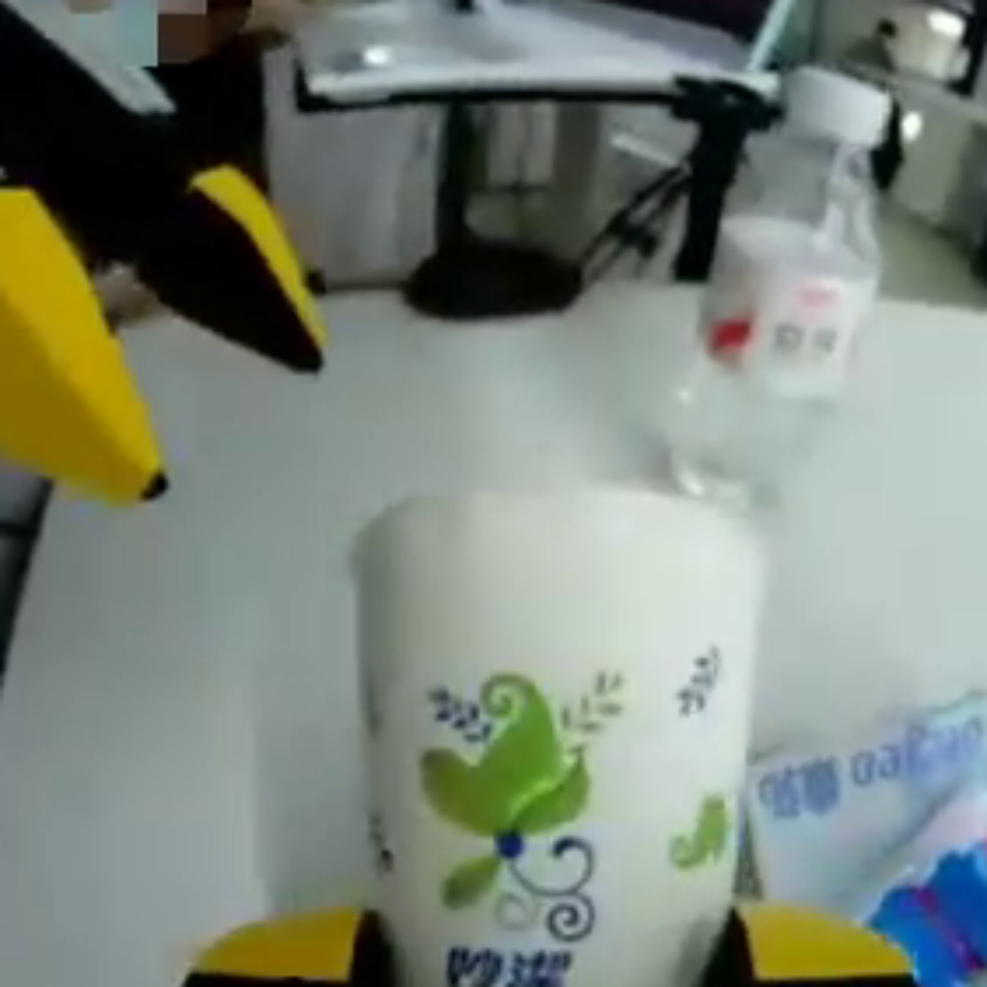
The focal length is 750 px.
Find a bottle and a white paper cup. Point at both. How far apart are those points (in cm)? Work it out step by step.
Bottle: at (799, 257), depth ~ 21.7 cm
White paper cup: at (558, 642), depth ~ 9.4 cm
Gap across the image ~ 14.1 cm
Depth gap = 21.7 - 9.4 = 12.3 cm
Total distance = sqrt(gap across the image**2 + depth gap**2) = sqrt(14.1**2 + 12.3**2) = 18.7 cm
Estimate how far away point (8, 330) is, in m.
0.067
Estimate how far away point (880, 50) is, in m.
3.009
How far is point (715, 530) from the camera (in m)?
0.107
